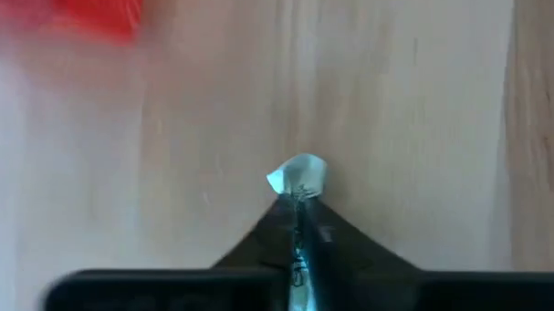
- Estimate, in the real 3D scene, the distance from the spot at (336, 47) to the red basket at (90, 15). [cm] Format: JSON
- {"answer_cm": 9.0}
- How far is the spot at (416, 23) located from the spot at (32, 32) in cm? Format: JSON
- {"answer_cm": 14.3}
- how far between the spot at (196, 40) and the spot at (140, 265)
[cm] Format: JSON
- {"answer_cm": 8.8}
